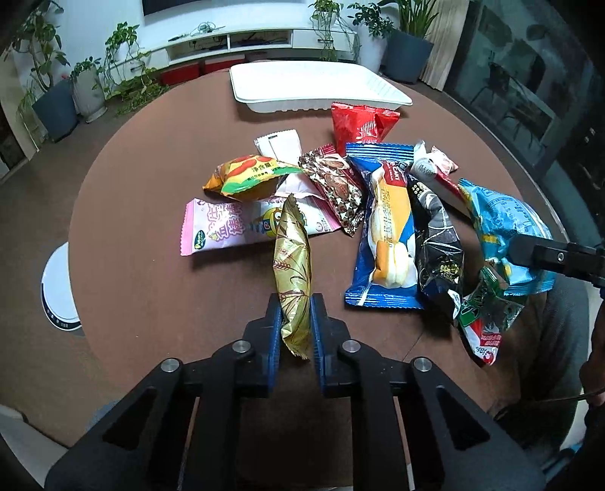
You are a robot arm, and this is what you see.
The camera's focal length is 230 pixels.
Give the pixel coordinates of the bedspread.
No bedspread in view, so I can't say.
I'm checking: the black packet further than 30 cm from the camera? Yes or no?
No.
Give a pixel on a green-red packet, and its distance along the optical axis in cm.
(484, 317), 13.9 cm
Estimate depth: the empty white tray @ (314, 87).
34.9 cm.
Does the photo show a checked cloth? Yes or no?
No.
Point to the blue cake packet, then give the depth in cm.
(386, 234), 16.2 cm
